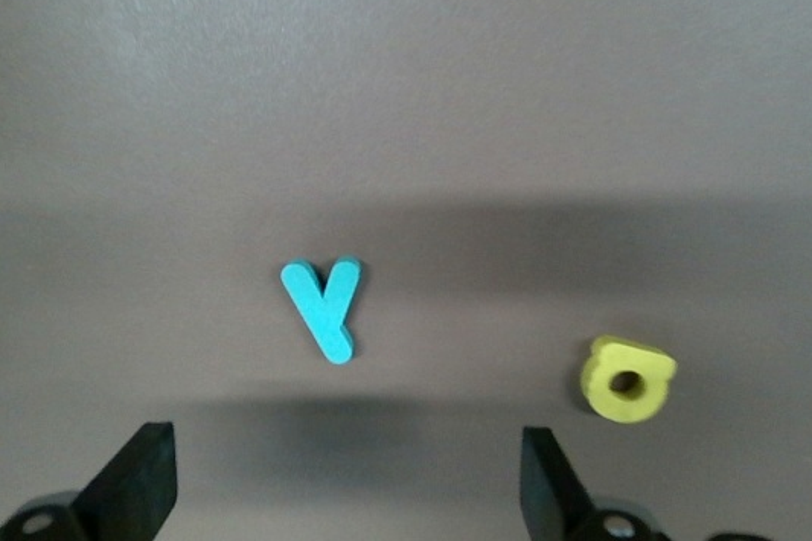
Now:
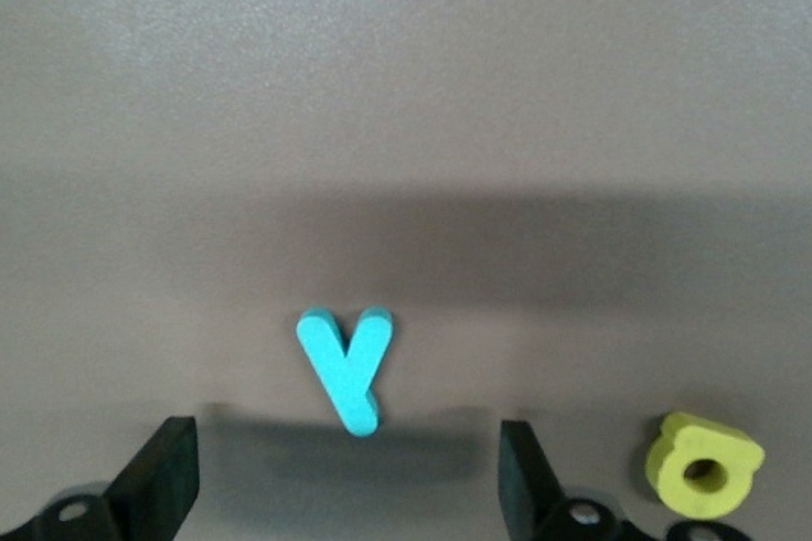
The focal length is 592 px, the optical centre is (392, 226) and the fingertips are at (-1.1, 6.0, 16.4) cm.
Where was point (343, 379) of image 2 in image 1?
[320, 315]
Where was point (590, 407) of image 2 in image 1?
[531, 334]
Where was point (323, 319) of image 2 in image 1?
[303, 266]
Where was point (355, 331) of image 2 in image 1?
[330, 274]
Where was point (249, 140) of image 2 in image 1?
[235, 123]
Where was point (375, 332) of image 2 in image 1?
[346, 275]
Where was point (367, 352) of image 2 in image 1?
[341, 292]
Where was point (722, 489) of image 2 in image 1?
[643, 397]
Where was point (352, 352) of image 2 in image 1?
[328, 293]
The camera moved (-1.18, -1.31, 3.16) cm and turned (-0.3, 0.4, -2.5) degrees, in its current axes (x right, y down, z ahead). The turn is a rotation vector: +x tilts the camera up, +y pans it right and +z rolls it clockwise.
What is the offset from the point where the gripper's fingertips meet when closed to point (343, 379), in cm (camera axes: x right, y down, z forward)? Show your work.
Same point in image 1: (320, 315)
Lens distortion: small
With the camera's turn undone = (320, 315) rotated by (0.3, -0.4, 2.5) degrees = (312, 309)
Shift in y = 309 - 379 = -70 px
Pixels from centre = 309 - 226 = 83 px
Depth = (focal length * move down - pixels from centre * move ahead) / shift = (592 * (-1.31) - 83 * 3.16) / (-70) = (-775.52 - 262.28) / (-70) = -1037.8 / (-70) = 14.8 cm
Right of the camera = (x - centre x) * depth / focal length = (343 - 392) * 14.8 / 592 = -1.2 cm
Down from the camera = (y - centre y) * depth / focal length = (379 - 226) * 14.8 / 592 = 3.8 cm
From the fingertips = (right, down, depth) - fingertips = (-1.2, 3.8, 14.8) - (-1.1, 6.0, 16.4) = (-0.1, -2.2, -1.6) cm
Between the fingers? no
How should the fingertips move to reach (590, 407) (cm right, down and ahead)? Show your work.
Same point in image 1: (531, 334)
Lens distortion: small
With the camera's turn undone = (531, 334) rotated by (0.3, -0.4, 2.5) degrees = (522, 336)
Shift in y = 336 - 407 = -71 px
Pixels from centre = 336 - 226 = 110 px
Depth = (focal length * move down - pixels from centre * move ahead) / shift = (592 * (-1.31) - 110 * 3.16) / (-71) = (-775.52 - 347.6) / (-71) = -1123.12 / (-71) = 15.8 cm
Right of the camera = (x - centre x) * depth / focal length = (590 - 392) * 15.8 / 592 = 5.3 cm
Down from the camera = (y - centre y) * depth / focal length = (407 - 226) * 15.8 / 592 = 4.8 cm
From the fingertips = (right, down, depth) - fingertips = (5.3, 4.8, 15.8) - (-1.1, 6.0, 16.4) = (6.4, -1.2, -0.6) cm
Between the fingers? no
